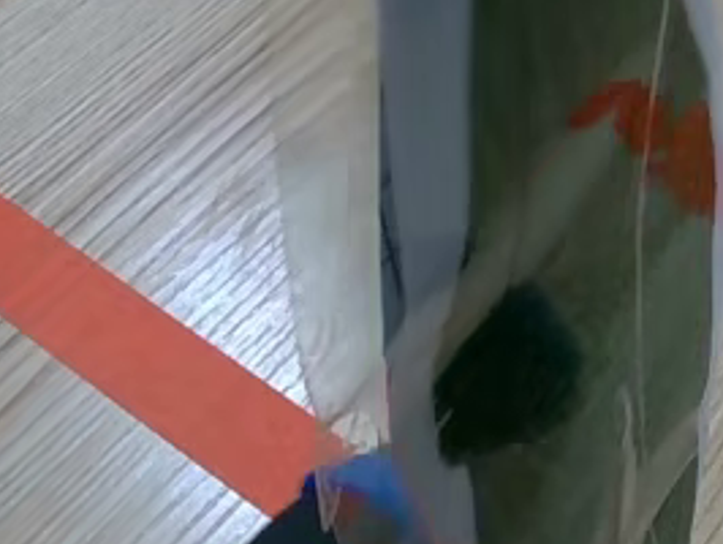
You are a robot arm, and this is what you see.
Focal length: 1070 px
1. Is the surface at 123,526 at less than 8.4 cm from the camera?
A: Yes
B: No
B
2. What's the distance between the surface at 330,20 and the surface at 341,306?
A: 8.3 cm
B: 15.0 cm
A
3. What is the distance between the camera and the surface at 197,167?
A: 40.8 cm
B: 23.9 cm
B
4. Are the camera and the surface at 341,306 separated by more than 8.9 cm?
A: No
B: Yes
B
